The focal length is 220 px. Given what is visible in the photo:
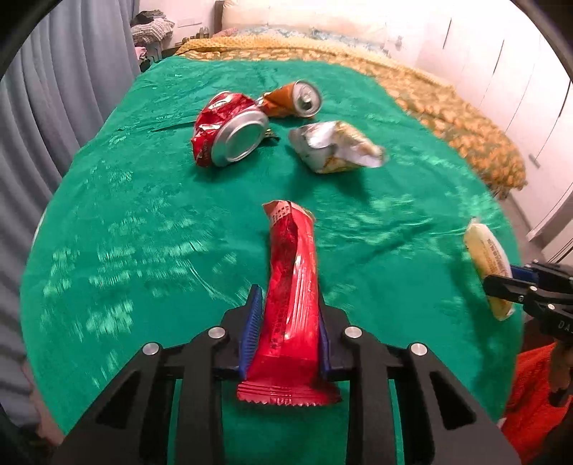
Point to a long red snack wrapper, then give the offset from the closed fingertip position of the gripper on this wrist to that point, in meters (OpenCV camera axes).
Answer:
[292,258], offset (0.003, -0.025, -0.019)

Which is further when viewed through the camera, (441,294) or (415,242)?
(415,242)

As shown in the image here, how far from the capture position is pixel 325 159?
0.626 feet

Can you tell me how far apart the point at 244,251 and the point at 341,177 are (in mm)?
127

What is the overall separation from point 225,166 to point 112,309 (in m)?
0.167

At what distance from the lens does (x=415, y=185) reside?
0.734ft

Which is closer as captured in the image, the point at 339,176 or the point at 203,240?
the point at 203,240

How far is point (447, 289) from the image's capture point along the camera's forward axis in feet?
0.480

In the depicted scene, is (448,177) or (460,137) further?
(460,137)

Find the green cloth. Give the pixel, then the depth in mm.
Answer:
[143, 215], 164 mm

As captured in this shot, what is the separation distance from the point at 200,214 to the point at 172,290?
68 mm

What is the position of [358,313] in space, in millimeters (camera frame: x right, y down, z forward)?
(48, 49, 135)

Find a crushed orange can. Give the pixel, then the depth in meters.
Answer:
(294,102), 0.242 meters

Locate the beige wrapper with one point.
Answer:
[485,247]

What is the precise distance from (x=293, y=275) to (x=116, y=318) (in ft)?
0.424

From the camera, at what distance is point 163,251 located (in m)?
0.146

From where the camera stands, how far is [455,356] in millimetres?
112

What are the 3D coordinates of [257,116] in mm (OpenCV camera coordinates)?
(-26, -112, 175)

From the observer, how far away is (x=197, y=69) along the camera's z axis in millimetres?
421

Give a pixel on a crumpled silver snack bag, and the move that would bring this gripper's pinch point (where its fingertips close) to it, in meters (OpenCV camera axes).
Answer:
[333, 148], offset (0.042, -0.116, 0.050)

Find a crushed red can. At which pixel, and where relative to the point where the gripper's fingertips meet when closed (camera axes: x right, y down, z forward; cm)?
[226, 132], offset (-5.1, -12.6, 3.6)

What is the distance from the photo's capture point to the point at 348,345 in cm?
7.2

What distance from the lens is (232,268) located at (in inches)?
5.72
